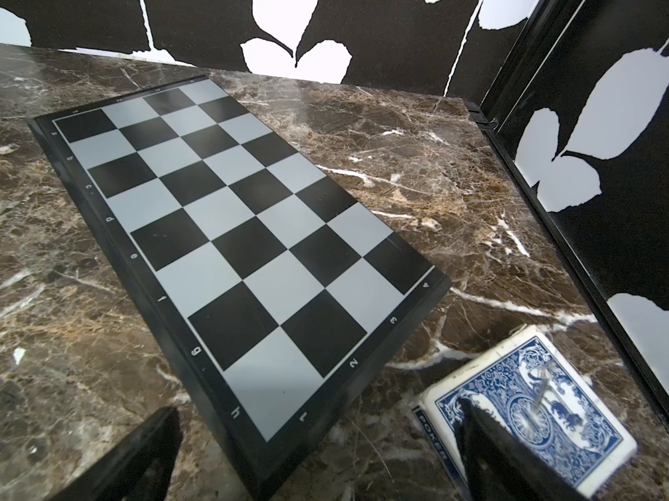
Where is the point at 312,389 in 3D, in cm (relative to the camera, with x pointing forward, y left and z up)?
(12.4, 1.0, -5.9)

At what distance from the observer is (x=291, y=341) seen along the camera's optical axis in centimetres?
13.5

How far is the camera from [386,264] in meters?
0.172

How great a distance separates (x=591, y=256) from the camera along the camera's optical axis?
30.9cm

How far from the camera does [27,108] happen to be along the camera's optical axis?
24.3cm

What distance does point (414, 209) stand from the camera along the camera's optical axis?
251mm

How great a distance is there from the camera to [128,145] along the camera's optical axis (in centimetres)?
19.4

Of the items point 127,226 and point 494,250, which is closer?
point 127,226

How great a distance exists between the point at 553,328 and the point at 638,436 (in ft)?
0.210

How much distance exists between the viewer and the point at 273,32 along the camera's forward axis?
1.145 ft

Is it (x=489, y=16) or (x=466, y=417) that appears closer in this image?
(x=466, y=417)

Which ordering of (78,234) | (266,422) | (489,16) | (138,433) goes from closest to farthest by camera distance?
(138,433)
(266,422)
(78,234)
(489,16)

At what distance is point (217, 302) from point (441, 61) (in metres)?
0.413

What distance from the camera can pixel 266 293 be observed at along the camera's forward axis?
14.8 cm

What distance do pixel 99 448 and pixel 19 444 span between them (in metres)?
0.034

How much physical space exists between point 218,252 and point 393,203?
155mm

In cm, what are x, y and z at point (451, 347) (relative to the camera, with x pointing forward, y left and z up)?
(18.0, -7.3, -5.7)

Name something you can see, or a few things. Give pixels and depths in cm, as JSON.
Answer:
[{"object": "blue poker card deck", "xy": [527, 403], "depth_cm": 15.0}, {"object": "black-and-grey checkered board", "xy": [223, 226], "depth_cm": 16.8}]
